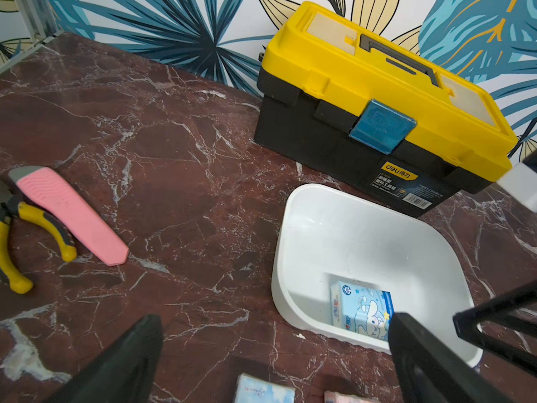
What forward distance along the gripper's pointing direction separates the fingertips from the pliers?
0.15 m ahead.
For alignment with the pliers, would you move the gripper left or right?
Left!
